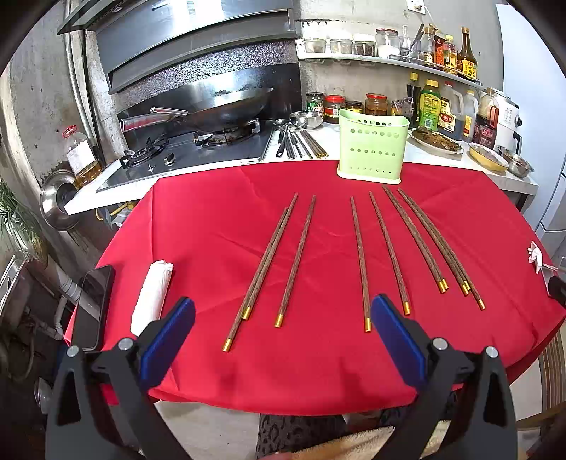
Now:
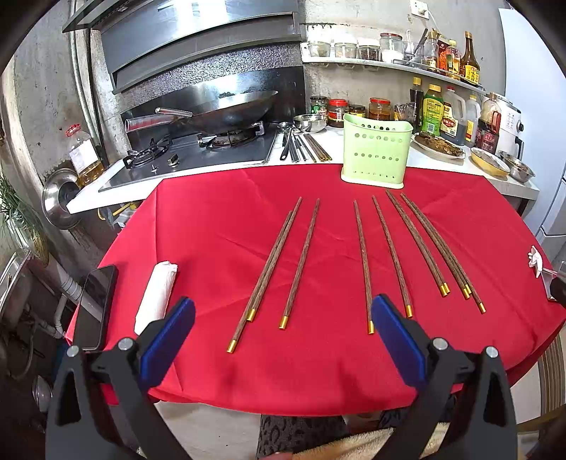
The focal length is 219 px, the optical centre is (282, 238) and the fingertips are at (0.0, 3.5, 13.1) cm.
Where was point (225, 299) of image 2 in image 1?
[221, 297]
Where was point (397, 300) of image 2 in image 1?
[396, 299]
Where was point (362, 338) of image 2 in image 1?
[359, 336]
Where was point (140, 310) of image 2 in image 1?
[136, 310]
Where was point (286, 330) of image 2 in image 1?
[281, 328]
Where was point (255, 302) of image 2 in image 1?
[250, 300]
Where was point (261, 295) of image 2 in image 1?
[256, 294]
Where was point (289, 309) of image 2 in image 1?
[285, 307]
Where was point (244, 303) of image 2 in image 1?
[239, 301]
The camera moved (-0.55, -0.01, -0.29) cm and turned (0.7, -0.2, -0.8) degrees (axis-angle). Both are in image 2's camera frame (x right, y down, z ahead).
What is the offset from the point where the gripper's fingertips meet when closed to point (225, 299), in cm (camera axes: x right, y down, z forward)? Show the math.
Match in image 1: (221, 297)
Lens distortion: small
Corrected for the turn = (221, 297) rotated by (-0.7, 0.2, 0.8) degrees = (221, 299)
Disparity in x = 221 − 225 = -4 px, too small to triangulate
Depth ≈ 26.7 cm
Right of the camera ≈ -7.3 cm
Down from the camera ≈ 7.8 cm
From the fingertips = (right, down, depth) − fingertips = (-7.3, 7.8, 26.7) − (0.0, 3.5, 13.1) = (-7.3, 4.3, 13.6) cm
If I closed now, would that point be between the fingertips? no
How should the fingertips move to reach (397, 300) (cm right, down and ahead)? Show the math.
Match in image 1: (396, 299)
Lens distortion: too large to triangulate
Depth ≈ 23.9 cm
Right of the camera ≈ 14.3 cm
Down from the camera ≈ 7.7 cm
From the fingertips = (right, down, depth) − fingertips = (14.3, 7.7, 23.9) − (0.0, 3.5, 13.1) = (14.3, 4.2, 10.8) cm
If I closed now, would that point be between the fingertips? no
